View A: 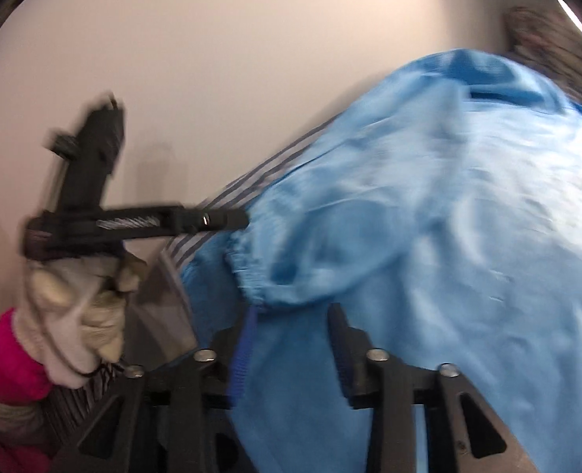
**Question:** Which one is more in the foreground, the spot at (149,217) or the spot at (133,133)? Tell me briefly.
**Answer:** That would be the spot at (149,217).

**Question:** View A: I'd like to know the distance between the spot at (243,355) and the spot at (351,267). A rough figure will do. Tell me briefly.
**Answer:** Around 0.08 m.

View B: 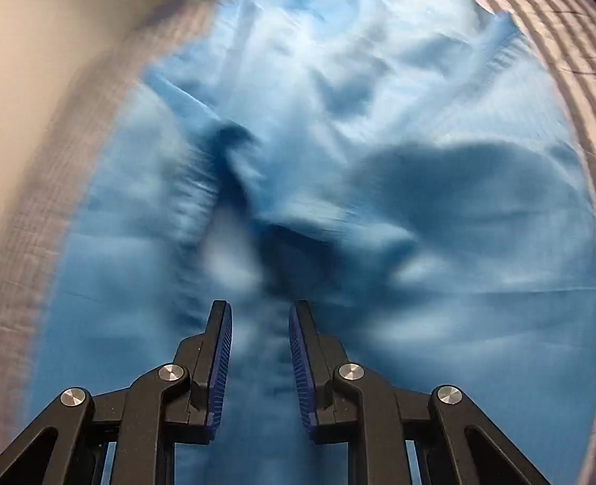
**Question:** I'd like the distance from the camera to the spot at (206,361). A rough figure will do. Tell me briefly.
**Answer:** Roughly 0.09 m.

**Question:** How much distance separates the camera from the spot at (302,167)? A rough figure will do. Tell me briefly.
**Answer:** 0.16 m or so.

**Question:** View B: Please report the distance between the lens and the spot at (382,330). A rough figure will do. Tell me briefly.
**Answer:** Around 0.13 m.

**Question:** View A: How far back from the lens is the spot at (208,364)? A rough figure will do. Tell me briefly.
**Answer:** The depth is 0.07 m.

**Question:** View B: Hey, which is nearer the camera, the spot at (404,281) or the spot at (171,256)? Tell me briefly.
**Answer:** It's the spot at (404,281).

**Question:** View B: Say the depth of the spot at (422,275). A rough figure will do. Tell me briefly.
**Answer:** Close to 0.13 m.

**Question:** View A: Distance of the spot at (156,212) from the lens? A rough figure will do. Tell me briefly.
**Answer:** Roughly 0.12 m.

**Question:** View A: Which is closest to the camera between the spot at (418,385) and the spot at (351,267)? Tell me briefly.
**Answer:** Should be the spot at (418,385).

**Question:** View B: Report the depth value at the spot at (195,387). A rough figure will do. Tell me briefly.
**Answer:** 0.07 m or so.

